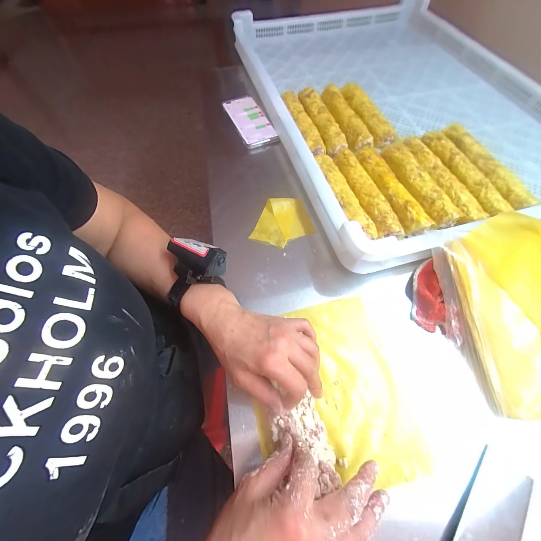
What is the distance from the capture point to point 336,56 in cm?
64.4

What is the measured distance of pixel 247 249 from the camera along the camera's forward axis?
0.391 m

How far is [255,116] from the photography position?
1.735ft

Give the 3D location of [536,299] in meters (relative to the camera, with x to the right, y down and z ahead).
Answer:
(0.336, 0.036, 0.303)

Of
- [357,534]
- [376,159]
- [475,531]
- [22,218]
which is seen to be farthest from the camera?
[376,159]

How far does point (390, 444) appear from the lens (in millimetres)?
273

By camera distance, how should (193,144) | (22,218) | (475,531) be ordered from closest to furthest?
1. (22,218)
2. (475,531)
3. (193,144)

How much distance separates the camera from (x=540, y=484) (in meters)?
0.252

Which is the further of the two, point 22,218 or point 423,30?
point 423,30

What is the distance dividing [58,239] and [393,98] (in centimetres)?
69.9

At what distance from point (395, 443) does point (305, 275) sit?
22.9 centimetres

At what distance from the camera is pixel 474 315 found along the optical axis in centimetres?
30.1

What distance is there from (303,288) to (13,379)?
0.301 m

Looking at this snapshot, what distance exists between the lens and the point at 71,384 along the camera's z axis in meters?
0.157

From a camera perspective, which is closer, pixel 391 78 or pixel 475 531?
pixel 475 531

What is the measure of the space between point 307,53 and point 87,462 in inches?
35.40

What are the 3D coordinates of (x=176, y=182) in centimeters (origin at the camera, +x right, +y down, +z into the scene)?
(-60.5, -56.4, 153.7)

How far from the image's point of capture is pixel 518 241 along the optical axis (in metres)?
0.324

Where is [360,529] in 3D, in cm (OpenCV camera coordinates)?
(7.3, 20.7, 19.2)

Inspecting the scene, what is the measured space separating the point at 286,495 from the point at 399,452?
0.161m

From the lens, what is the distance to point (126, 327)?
191mm

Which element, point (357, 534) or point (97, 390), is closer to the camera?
point (97, 390)

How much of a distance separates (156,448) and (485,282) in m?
0.454
